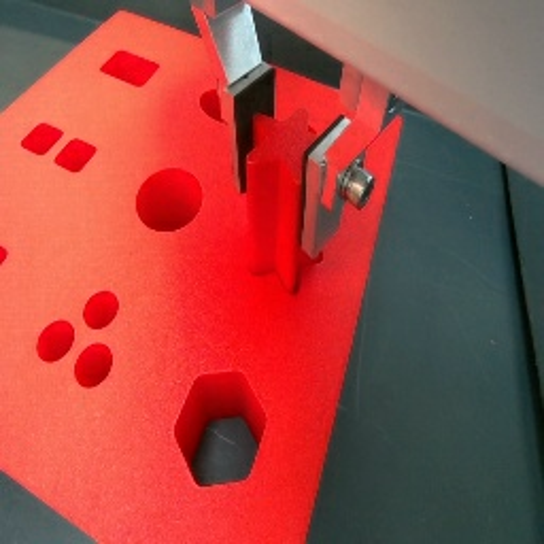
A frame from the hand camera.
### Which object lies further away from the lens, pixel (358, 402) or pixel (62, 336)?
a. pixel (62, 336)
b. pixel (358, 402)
b

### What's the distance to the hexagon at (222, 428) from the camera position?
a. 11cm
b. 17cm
b

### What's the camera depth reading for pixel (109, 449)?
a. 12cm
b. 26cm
a

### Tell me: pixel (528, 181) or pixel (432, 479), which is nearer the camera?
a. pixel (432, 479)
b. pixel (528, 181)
a

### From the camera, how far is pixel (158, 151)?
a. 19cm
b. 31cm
a

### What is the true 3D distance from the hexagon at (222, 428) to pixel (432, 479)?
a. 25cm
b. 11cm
b

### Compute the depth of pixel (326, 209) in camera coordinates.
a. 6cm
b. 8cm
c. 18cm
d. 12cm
d

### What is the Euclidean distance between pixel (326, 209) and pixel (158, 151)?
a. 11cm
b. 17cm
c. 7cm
a

